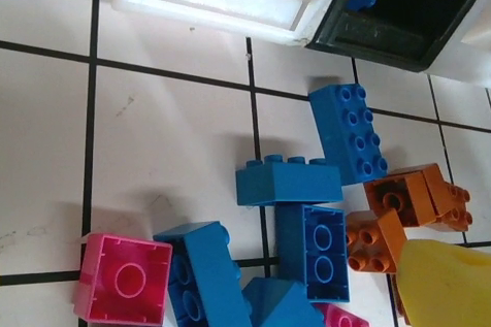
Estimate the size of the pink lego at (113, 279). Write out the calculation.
True span ≈ 3.4 cm
Edges: (81, 275), (166, 286)
Span in pixels = sqrt((166 - 81)^2 + (286 - 275)^2) = 86 px
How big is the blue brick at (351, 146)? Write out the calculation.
True span ≈ 6.3 cm
Edges: (333, 85), (362, 182)
Span in pixels = sqrt((362 - 333)^2 + (182 - 85)^2) = 101 px
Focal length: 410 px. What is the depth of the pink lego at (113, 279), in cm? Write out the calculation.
Depth = focal length * true span / span in pixels = 410 * 3.4 / 86 = 16.2 cm
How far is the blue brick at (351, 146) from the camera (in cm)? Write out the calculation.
Depth = focal length * true span / span in pixels = 410 * 6.3 / 101 = 25.6 cm
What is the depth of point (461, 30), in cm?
28.7
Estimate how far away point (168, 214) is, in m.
0.20
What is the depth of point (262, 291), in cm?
19.8
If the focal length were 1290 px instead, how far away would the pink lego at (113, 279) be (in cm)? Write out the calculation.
Depth = focal length * true span / span in pixels = 1290 * 3.4 / 86 = 51.0 cm
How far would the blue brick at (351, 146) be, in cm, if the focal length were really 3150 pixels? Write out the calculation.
Depth = focal length * true span / span in pixels = 3150 * 6.3 / 101 = 196.5 cm
